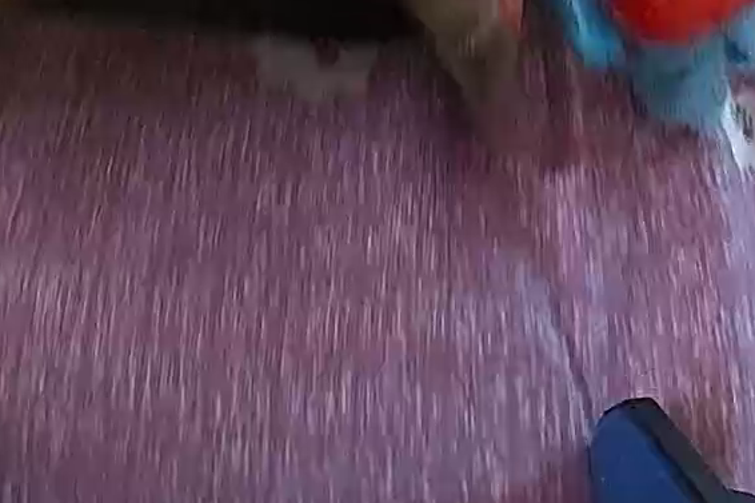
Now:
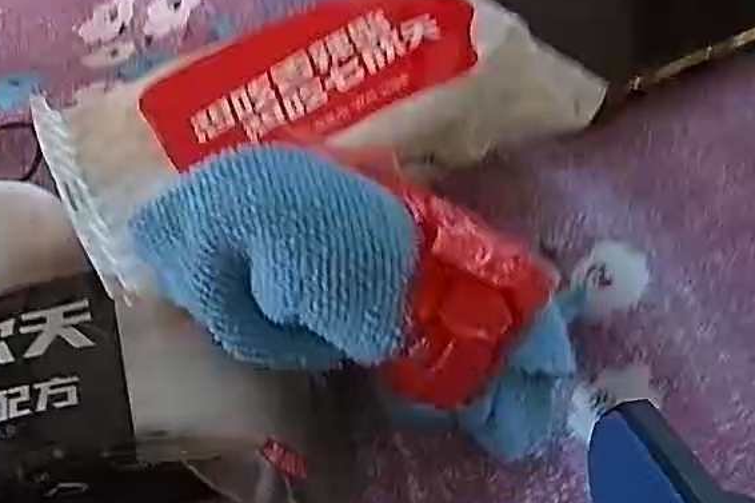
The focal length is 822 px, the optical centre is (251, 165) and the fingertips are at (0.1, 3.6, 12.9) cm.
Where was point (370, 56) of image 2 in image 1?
out of view
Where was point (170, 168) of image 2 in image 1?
out of view
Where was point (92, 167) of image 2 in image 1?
out of view
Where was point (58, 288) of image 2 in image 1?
out of view
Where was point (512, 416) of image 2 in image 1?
[702, 79]
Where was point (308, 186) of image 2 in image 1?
out of view
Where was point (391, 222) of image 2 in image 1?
out of view
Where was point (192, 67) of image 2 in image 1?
out of view
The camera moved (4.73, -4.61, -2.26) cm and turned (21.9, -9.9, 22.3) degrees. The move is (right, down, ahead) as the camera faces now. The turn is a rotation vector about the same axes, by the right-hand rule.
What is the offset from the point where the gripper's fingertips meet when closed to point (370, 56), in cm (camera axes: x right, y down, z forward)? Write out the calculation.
In image 1: out of view, so can't triangulate
Depth by eye ≈ 17.8 cm
Right of the camera = (x − centre x) × depth / focal length = (370 − 251) × 17.8 / 822 = 2.6 cm
Down from the camera = (y − centre y) × depth / focal length = (56 − 165) × 17.8 / 822 = -2.4 cm
Offset = (right, down, depth) − fingertips = (2.6, -2.4, 17.8) − (0.1, 3.6, 12.9) = (2.5, -6.0, 4.9) cm
Between the fingers? no
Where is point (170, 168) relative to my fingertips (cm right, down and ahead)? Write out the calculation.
In image 1: out of view, so can't triangulate
Depth by eye ≈ 17.3 cm
Right of the camera = (x − centre x) × depth / focal length = (170 − 251) × 17.3 / 822 = -1.7 cm
Down from the camera = (y − centre y) × depth / focal length = (168 − 165) × 17.3 / 822 = 0.1 cm
Offset = (right, down, depth) − fingertips = (-1.7, 0.1, 17.3) − (0.1, 3.6, 12.9) = (-1.8, -3.5, 4.4) cm
Between the fingers? no
